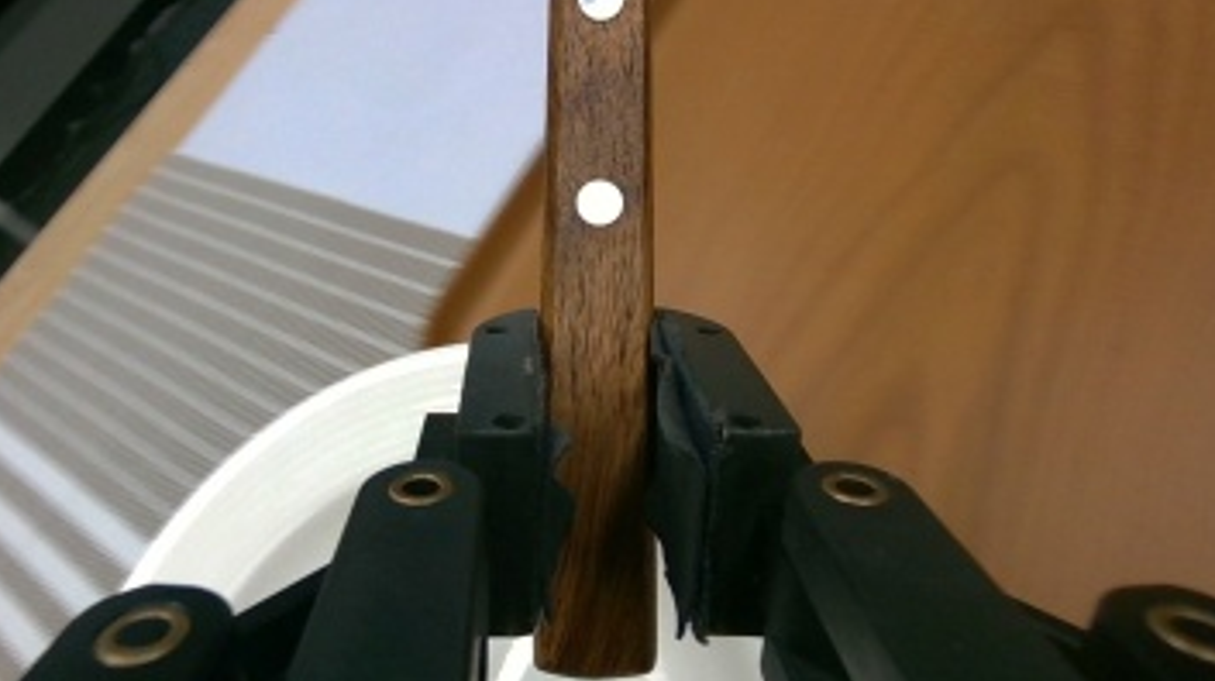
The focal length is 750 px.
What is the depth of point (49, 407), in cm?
32.1
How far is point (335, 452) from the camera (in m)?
0.21
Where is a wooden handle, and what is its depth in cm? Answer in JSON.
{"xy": [593, 638], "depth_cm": 10.0}
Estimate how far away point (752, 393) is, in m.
0.09
